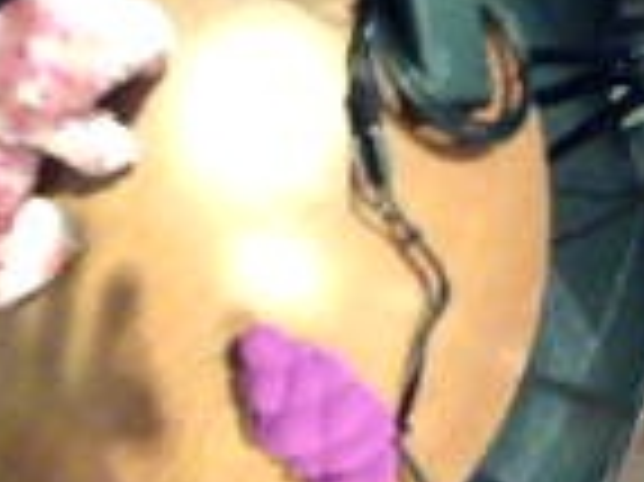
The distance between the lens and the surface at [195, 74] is 0.197 meters.
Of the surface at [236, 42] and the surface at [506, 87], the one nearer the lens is the surface at [236, 42].
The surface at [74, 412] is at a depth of 0.170 meters.
